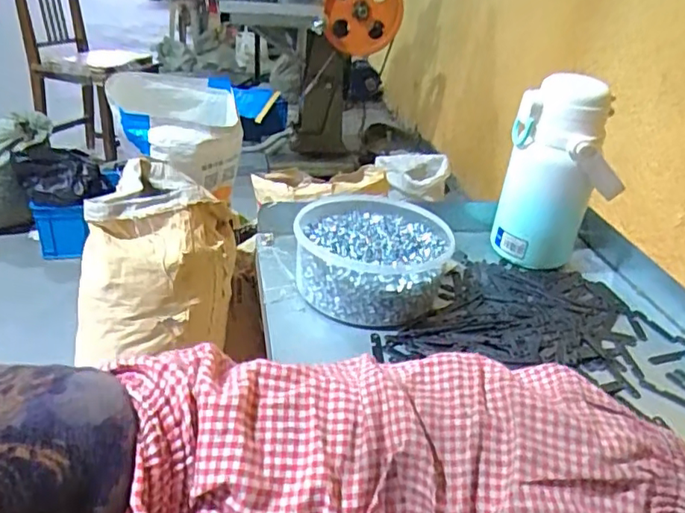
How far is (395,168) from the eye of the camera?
2.391 meters

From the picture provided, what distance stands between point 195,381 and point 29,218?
2.057 metres

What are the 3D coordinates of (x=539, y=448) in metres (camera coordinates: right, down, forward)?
(0.085, 0.083, 0.254)

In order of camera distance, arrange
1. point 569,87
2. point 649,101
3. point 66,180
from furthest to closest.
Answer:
point 66,180
point 649,101
point 569,87

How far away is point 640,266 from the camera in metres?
0.638

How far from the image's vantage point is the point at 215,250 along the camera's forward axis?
4.188 ft

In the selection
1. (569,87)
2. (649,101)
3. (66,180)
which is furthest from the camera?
(66,180)

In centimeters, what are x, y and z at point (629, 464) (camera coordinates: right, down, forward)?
(12.4, 9.0, 25.4)

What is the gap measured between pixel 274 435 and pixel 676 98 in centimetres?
172.0

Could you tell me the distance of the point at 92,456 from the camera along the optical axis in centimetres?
21.9

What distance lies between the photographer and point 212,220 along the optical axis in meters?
1.386

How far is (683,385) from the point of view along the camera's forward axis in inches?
19.68

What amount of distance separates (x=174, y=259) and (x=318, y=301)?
73.8 cm

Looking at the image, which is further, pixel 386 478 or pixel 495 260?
pixel 495 260

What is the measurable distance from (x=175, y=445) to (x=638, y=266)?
22.08 inches

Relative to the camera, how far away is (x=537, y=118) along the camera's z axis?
1.953 feet

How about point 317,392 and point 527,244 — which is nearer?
point 317,392

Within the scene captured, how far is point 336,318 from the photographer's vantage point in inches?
20.86

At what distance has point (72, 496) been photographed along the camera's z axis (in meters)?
0.210

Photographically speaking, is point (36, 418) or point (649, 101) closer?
point (36, 418)

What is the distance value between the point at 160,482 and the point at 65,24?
2566 mm

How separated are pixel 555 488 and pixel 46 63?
273.6cm

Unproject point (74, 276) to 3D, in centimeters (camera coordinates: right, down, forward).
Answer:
(-92.8, 6.8, 202.9)
